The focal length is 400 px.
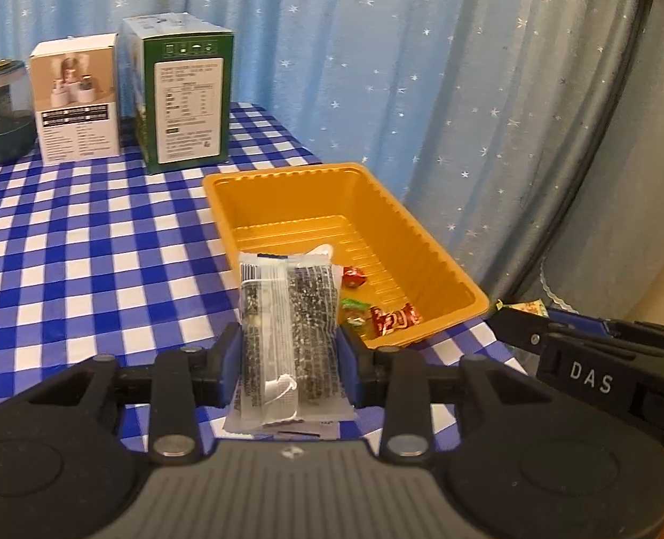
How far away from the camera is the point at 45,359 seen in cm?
28.1

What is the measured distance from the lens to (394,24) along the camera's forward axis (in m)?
0.760

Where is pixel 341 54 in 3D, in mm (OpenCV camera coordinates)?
(31, -474, 796)

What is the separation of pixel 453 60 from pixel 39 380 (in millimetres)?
1031

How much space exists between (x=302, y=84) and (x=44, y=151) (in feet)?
1.880

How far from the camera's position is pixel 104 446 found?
2.16 inches

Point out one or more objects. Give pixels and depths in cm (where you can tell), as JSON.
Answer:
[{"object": "dark glass jar", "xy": [4, 116]}, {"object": "green box", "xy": [185, 100], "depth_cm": 47.2}, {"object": "white box", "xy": [78, 100], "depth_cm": 45.6}]

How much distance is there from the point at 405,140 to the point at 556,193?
1.774 ft

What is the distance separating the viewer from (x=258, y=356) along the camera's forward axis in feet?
0.462

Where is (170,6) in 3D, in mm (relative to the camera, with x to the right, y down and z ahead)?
(-314, -524, 620)

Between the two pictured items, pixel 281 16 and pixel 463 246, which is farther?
pixel 463 246

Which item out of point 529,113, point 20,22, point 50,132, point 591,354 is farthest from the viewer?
point 529,113

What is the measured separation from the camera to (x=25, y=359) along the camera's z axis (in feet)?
0.898

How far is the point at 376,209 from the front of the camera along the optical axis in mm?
476

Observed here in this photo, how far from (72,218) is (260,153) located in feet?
1.028

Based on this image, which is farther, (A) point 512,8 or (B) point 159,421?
(A) point 512,8

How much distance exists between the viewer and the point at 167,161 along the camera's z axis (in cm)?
51.8

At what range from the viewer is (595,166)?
97.4 centimetres
